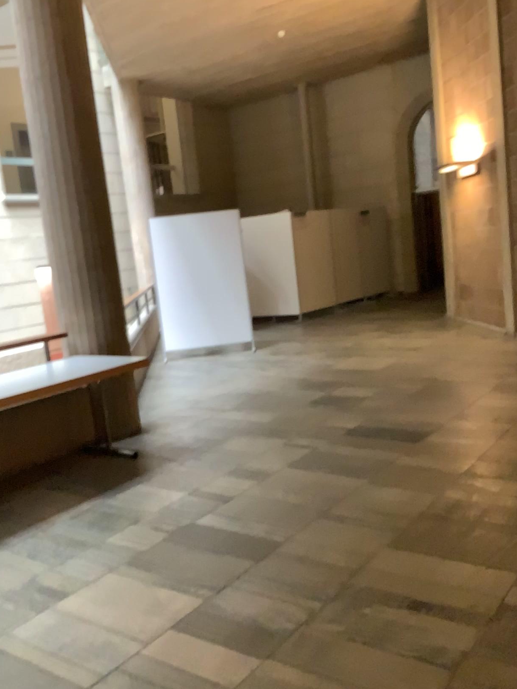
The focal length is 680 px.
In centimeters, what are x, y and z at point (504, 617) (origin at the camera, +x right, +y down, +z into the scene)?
(90, 100, 251)

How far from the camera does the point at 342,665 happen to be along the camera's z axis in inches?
91.8

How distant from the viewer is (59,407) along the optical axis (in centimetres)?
483

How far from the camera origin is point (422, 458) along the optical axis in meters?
4.32

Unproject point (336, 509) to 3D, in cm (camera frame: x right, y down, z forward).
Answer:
(41, 88, 365)

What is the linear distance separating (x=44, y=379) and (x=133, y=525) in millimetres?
1293

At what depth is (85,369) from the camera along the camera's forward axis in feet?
15.3

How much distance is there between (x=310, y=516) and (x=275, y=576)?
0.66 m

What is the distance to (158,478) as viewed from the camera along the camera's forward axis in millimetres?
4425

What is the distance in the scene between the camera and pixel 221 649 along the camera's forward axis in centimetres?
248

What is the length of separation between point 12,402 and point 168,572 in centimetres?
158

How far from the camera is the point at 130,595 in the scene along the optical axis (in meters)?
2.94

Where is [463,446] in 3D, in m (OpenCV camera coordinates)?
(1.33, 0.66, 4.47)

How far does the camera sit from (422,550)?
3.10 metres

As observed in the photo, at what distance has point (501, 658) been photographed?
2.28 metres

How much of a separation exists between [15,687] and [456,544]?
1.93 m
